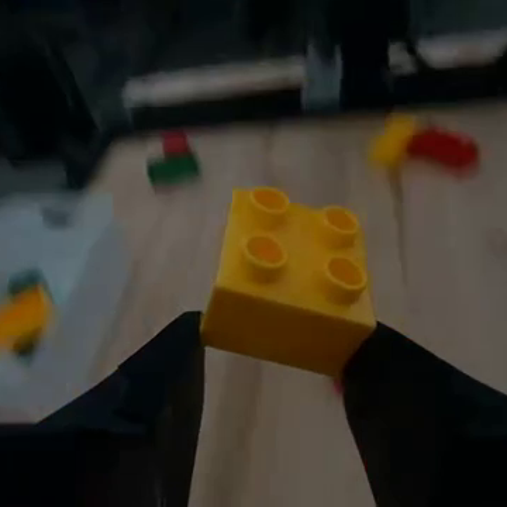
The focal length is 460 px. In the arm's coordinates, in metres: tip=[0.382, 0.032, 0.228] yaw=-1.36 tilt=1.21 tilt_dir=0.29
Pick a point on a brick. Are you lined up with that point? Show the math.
Brick: pixel (292, 278)
Spot straight below the gripper: (277, 336)
Error right in the picture ≈ 0.006 m
Error up in the picture ≈ -0.006 m, ignoring height (the point only appears above the landing spot because of the viewpoint)
Picture right, in the arm's axes = (cos(yaw), sin(yaw)) = (cos(-1.36), sin(-1.36)) = (0.209, -0.978)
Picture up, in the arm's axes = (-sin(yaw), cos(yaw)) = (0.978, 0.209)
Move = error right × picture right + error up × picture up = 0.006 × (0.209, -0.978) + (-0.006) × (0.978, 0.209) = (-0.005, -0.007) m
Goal = tip + move = (0.382, 0.032) + (-0.005, -0.007) = (0.377, 0.025) m
Length of the move = √((-0.005)² + (-0.007)²) = 0.009 m
Lined up (within 0.02 m)? 0.009 < 0.02, so yes
